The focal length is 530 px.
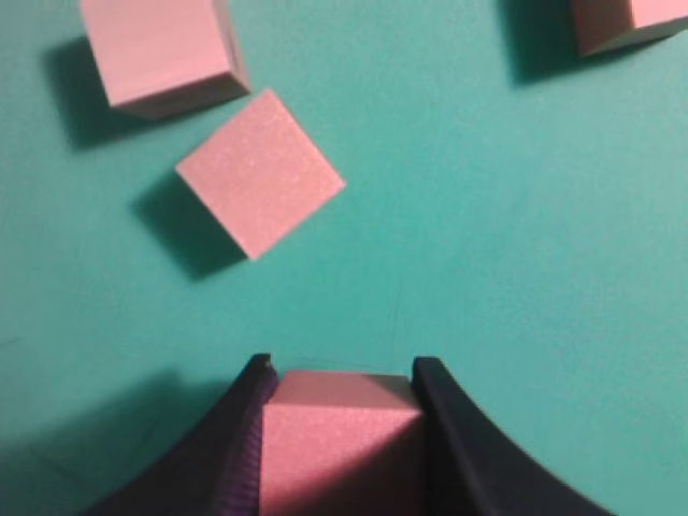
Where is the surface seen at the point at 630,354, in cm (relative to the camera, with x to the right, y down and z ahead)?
(8.8, 3.6, 16.4)

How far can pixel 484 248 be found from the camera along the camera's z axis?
16.1cm

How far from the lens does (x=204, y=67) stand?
12.6cm

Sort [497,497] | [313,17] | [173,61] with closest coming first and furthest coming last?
[497,497]
[173,61]
[313,17]

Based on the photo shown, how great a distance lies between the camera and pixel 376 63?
0.511ft

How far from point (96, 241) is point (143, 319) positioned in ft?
0.091

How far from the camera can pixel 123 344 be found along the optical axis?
16.4 cm

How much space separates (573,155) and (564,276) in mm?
37

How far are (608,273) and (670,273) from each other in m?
0.019

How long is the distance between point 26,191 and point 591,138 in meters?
0.170

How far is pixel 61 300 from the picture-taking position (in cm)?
16.3

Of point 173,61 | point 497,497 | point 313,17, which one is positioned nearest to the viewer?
point 497,497

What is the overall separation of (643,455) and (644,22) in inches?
5.06

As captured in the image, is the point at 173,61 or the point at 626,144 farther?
the point at 626,144

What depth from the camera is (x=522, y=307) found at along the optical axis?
16.3 cm

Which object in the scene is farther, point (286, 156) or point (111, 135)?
point (111, 135)

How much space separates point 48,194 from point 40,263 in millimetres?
21

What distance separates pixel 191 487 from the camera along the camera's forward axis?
70mm

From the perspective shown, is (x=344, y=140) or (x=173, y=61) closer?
(x=173, y=61)

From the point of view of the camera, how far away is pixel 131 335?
6.44 inches

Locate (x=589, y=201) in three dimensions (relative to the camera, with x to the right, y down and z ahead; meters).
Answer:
(0.073, -0.011, 0.160)

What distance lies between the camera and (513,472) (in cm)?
7.5

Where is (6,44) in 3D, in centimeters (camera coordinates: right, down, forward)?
(-10.0, -5.7, 15.6)
